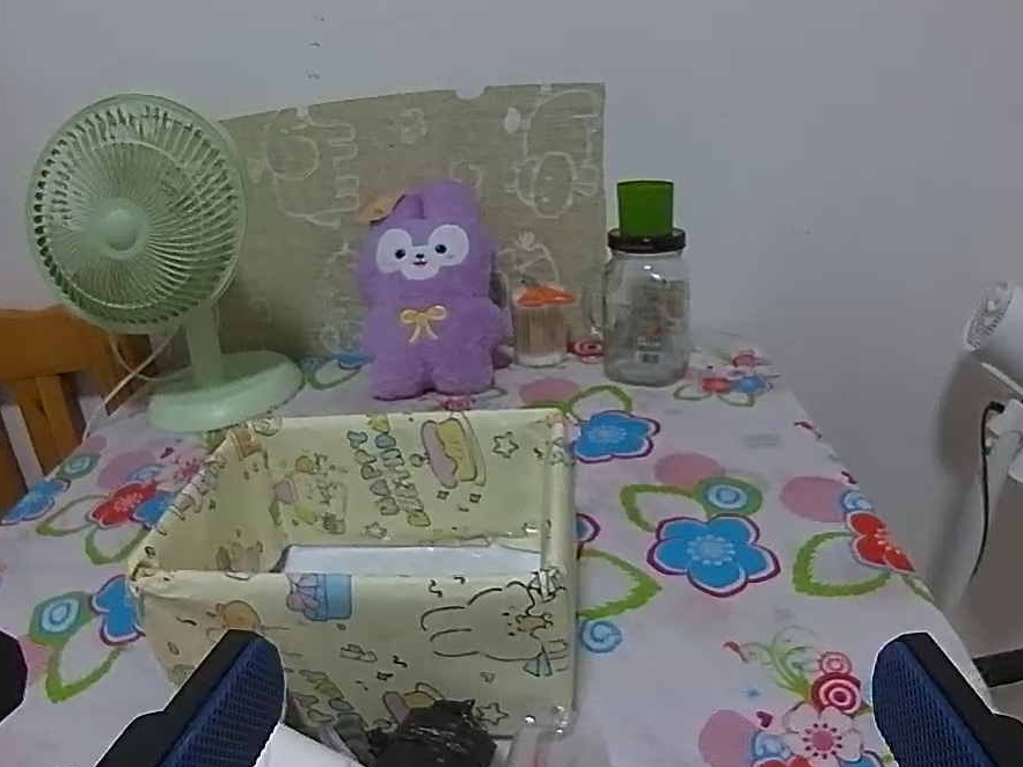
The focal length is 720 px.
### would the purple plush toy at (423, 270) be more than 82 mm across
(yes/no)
yes

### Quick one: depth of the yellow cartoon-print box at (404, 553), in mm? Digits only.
416

